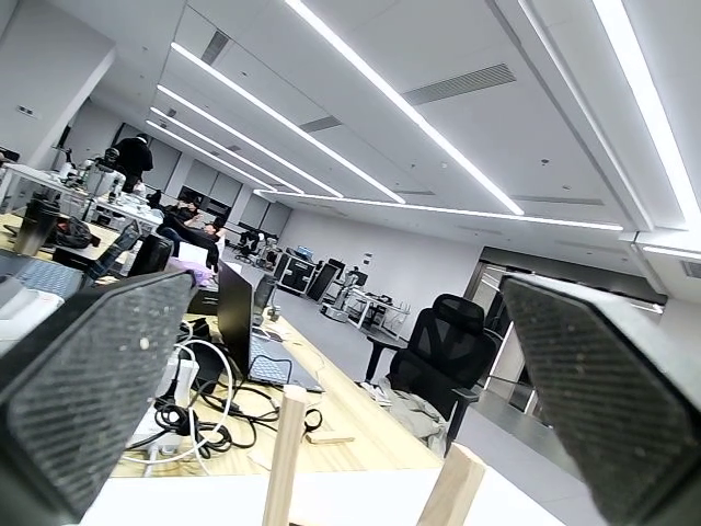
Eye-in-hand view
| lens-to-spot at pixel (240,475) distance | 20.4 inches |
| lens-to-spot at pixel (136,376) distance | 2.5 inches |
| lens-to-spot at pixel (38,510) distance | 1.8 inches |
| lens-to-spot at pixel (185,258) distance | 47.2 inches |
| lens-to-spot at pixel (567,381) distance | 2.5 inches |
| lens-to-spot at pixel (161,281) distance | 2.9 inches |
| point-to-point distance the spot at pixel (240,475)–the spot at pixel (185,258) | 34.6 inches |
| depth at the spot at pixel (30,232) | 39.9 inches |
